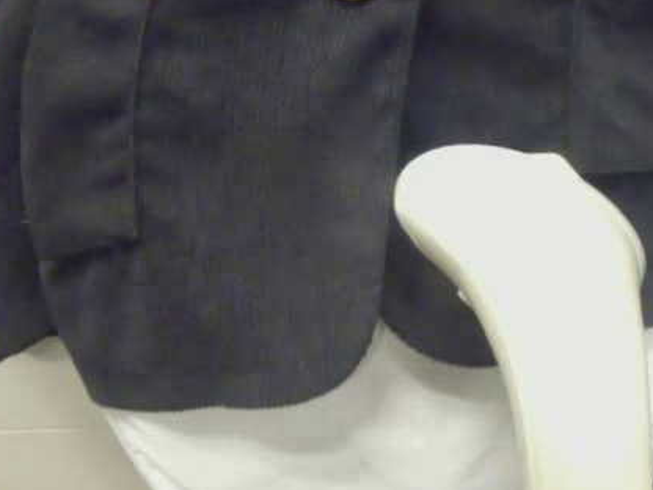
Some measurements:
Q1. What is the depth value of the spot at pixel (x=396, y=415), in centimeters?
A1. 23.5 centimeters.

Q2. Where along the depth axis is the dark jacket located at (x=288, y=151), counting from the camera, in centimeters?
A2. 20.2 centimeters.

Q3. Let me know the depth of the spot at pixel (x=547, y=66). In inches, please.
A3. 7.4 inches.

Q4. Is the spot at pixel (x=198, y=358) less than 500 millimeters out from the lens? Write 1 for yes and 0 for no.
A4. 1

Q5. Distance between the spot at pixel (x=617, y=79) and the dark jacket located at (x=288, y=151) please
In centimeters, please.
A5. 14.2 centimeters.

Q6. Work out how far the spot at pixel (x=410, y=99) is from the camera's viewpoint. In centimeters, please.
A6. 20.3 centimeters.

